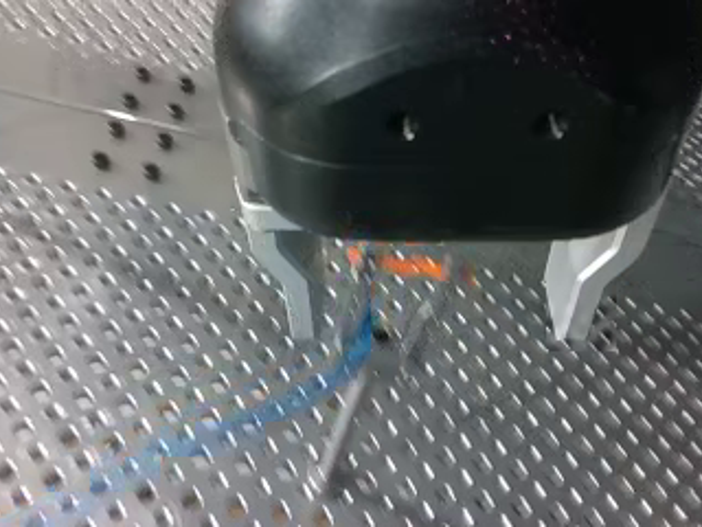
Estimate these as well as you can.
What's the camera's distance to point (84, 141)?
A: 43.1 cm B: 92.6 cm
A
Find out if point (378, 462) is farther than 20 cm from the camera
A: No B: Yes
B
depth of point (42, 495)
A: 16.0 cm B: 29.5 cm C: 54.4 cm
B
